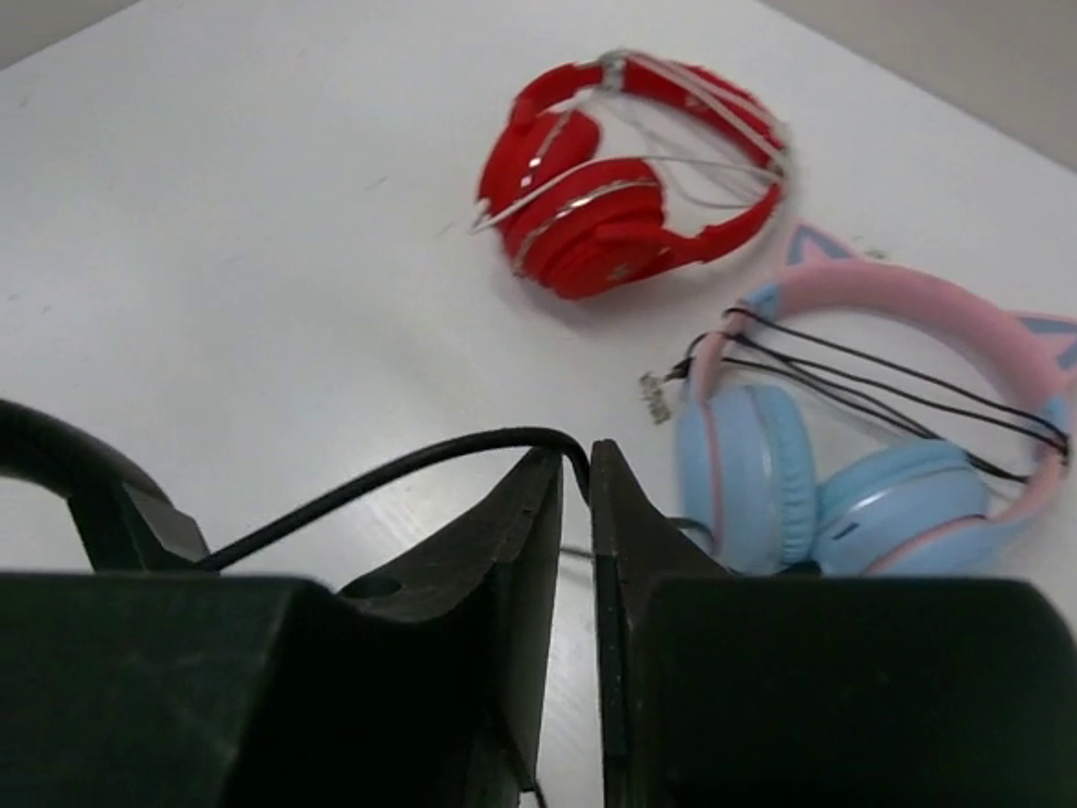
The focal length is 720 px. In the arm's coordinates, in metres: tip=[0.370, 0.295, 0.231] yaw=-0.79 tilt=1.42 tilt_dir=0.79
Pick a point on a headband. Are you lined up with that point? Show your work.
Headband: at (1037, 353)
Where the gripper would land if lowered straight down: (606, 645)
Offset right in the picture ≈ 0.216 m
Offset up in the picture ≈ 0.130 m
Picture right, in the arm's axes = (cos(yaw), sin(yaw)) = (cos(-0.79), sin(-0.79)) = (0.704, -0.710)
Picture up, in the arm's axes = (-sin(yaw), cos(yaw)) = (0.710, 0.704)
Move = offset right · picture right + offset up · picture up = 0.216 · (0.704, -0.710) + 0.130 · (0.710, 0.704) = (0.244, -0.062) m
New position = tip + move = (0.370, 0.295) + (0.244, -0.062) = (0.614, 0.233) m
Length of the move = √(0.244² + (-0.062)²) = 0.252 m
Lined up (within 0.02 m)? 0.252 ≥ 0.02, so no
